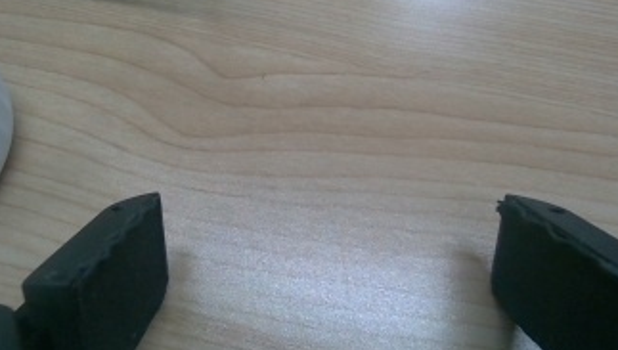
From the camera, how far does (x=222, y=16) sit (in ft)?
0.497

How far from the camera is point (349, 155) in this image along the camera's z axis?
0.122 m

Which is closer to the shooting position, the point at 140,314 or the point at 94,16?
the point at 140,314

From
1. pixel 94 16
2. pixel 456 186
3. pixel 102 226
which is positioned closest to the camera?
pixel 102 226

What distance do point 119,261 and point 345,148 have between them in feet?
0.241

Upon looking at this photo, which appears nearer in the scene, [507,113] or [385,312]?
[385,312]

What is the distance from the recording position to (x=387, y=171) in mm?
120

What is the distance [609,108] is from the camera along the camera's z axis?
135mm

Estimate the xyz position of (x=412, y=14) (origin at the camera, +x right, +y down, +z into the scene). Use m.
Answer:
(0.037, -0.058, 0.155)

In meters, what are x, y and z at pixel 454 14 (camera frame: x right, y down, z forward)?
(0.053, -0.059, 0.156)

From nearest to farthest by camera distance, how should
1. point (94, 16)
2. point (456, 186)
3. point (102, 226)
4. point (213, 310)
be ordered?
point (102, 226)
point (213, 310)
point (456, 186)
point (94, 16)

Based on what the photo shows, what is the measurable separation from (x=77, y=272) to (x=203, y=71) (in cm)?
9.2

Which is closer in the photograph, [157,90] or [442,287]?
[442,287]

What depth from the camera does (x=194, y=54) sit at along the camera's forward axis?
14.1cm

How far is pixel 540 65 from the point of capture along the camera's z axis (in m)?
0.144

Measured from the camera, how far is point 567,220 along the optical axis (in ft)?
0.249

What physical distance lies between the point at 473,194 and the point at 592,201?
0.033m

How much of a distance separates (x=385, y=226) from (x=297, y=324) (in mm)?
35

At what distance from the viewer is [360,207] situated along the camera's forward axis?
11.4 cm

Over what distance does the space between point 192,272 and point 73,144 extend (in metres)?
0.056

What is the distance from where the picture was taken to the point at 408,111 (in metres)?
0.132

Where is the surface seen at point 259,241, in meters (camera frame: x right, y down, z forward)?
(-0.013, 0.018, 0.107)

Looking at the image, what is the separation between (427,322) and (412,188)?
0.120 ft
